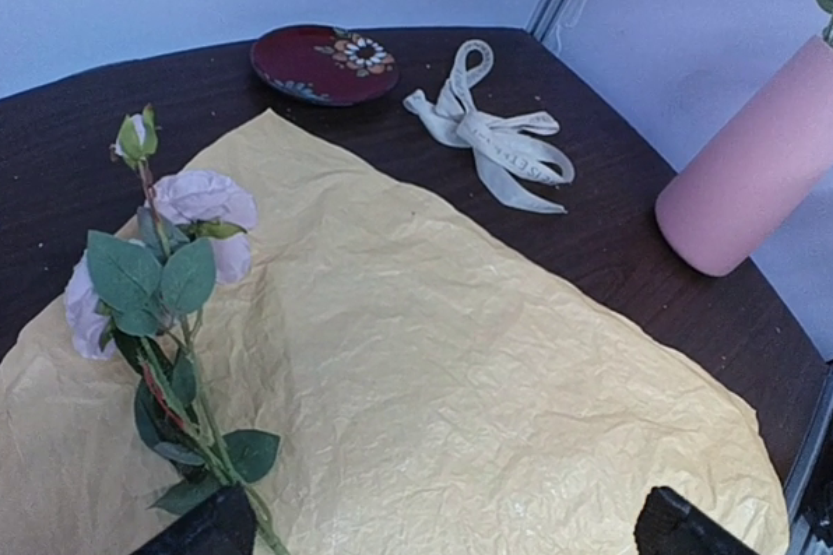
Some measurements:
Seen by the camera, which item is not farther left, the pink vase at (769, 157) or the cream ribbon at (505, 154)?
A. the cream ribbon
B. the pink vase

B. the pink vase

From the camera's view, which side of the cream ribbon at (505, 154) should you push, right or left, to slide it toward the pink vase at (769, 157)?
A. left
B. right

A. left

